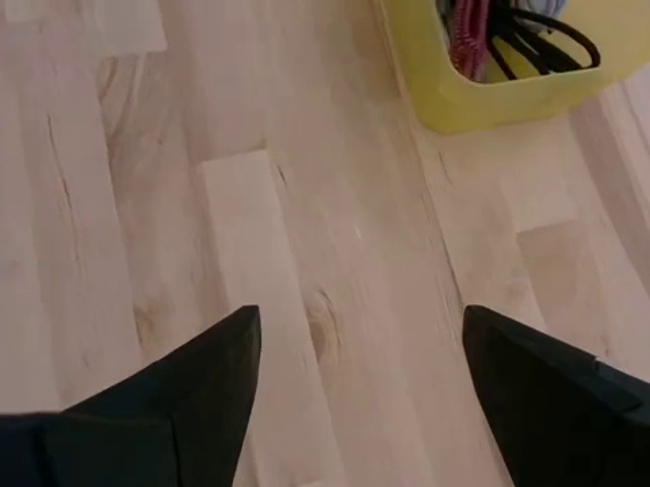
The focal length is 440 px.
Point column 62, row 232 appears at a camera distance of 0.244 m.
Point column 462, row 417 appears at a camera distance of 0.247 m.
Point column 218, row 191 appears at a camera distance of 0.260 m.
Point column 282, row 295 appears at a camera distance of 0.251 m.
